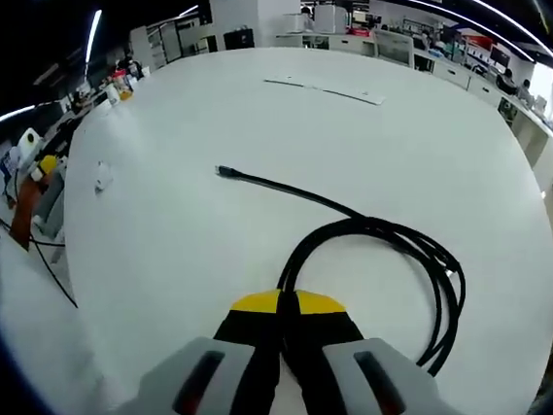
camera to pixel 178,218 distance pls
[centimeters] 20.6cm
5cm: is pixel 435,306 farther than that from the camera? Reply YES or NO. YES
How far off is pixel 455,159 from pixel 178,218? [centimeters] 38.7cm
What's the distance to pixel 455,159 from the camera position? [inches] 8.6in
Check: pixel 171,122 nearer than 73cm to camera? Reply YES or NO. YES
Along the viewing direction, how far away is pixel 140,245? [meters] 0.189m
